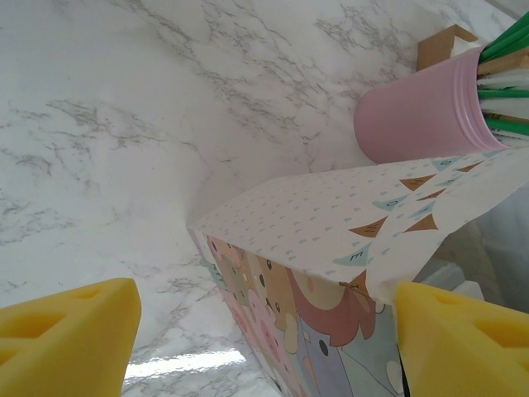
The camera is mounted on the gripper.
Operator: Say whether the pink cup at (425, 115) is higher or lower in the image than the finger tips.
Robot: higher
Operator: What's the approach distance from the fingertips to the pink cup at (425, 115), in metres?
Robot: about 0.274m
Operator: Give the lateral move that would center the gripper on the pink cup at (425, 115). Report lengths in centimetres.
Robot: 16.6cm to the right
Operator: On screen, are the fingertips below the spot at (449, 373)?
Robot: no
